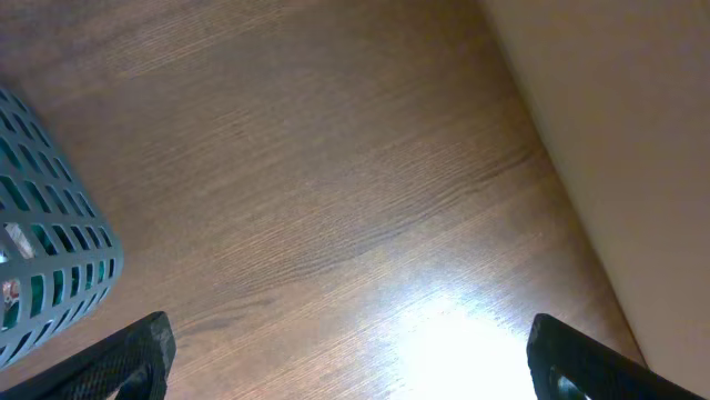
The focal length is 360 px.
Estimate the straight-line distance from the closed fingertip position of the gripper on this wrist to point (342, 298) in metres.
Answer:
0.312

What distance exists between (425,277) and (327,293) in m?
0.113

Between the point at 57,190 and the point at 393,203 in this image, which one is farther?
the point at 393,203

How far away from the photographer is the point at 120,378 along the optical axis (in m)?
0.074

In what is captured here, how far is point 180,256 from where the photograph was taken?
0.371 m

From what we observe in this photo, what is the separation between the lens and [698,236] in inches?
12.86

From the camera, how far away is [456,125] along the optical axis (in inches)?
16.77

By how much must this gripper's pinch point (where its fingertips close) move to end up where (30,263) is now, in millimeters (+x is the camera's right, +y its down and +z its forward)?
(-186, 3, 111)

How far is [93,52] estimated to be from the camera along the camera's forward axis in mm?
366

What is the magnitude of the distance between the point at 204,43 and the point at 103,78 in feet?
0.353

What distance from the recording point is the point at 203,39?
384mm

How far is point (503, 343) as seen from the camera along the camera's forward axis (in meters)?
0.427

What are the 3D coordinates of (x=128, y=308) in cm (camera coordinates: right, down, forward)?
(-22.6, 11.1, 36.1)

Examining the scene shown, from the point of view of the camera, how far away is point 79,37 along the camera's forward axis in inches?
14.36

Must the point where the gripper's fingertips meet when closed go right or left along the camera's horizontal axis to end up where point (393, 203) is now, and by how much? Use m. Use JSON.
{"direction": "right", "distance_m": 0.047}

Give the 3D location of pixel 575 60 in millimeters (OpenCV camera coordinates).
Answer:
(225, -139, 359)

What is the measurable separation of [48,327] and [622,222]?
0.529 meters

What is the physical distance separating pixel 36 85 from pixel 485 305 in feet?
1.756

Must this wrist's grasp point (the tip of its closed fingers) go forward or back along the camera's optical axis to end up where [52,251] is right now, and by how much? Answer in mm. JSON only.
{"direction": "forward", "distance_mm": 144}

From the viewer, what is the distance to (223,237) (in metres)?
0.379

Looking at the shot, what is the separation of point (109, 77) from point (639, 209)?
56.4cm

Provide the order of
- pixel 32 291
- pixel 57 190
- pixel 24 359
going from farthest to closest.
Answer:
pixel 24 359 → pixel 57 190 → pixel 32 291

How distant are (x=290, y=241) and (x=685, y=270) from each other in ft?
1.310

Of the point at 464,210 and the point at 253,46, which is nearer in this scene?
the point at 253,46

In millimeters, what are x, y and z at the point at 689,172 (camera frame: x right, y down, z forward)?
(292, -22, 309)

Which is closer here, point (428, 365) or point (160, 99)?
point (160, 99)

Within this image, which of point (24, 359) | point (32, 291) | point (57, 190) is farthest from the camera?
point (24, 359)
